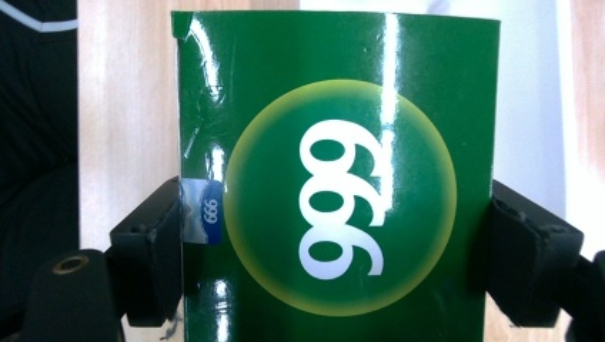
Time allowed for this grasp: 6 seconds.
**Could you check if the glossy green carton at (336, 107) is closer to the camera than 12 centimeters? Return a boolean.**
true

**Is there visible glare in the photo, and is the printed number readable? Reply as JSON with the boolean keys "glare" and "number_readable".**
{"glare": true, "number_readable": true}

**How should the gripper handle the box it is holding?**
Hold it by its sides with gentle, even pressure so it doesn't slip or get crushed.

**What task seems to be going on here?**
The gripper seems to be gripping or picking up a green box.

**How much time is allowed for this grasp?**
6 seconds

